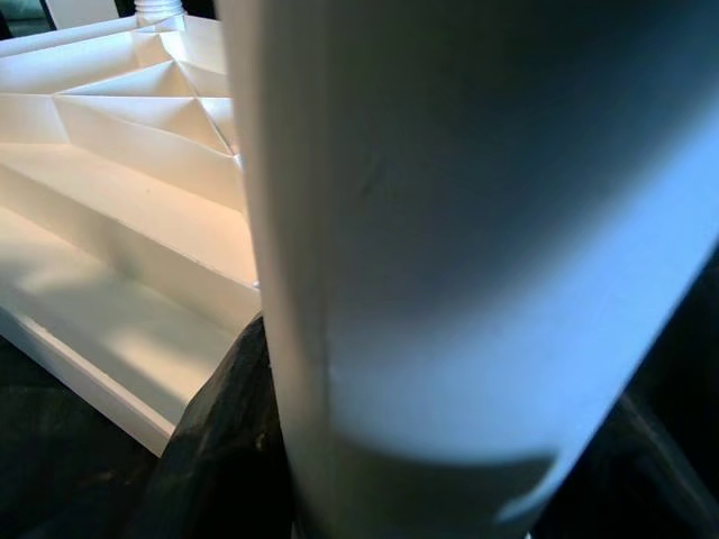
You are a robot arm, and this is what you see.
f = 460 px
The camera sees the point at (55, 299) at a depth of 19.0 centimeters.
The point at (42, 298) has a depth from the camera of 19.0 centimeters.
Along the optical axis, the point at (142, 403) is offset behind the point at (293, 125) by 10.5 centimeters.
Of the point at (281, 423) and the point at (103, 321), the camera is closer to the point at (281, 423).
The distance between the lens and the point at (402, 395) is 5.3 centimeters.
The point at (281, 423) and the point at (103, 321) sit about 15.0 centimeters from each other.
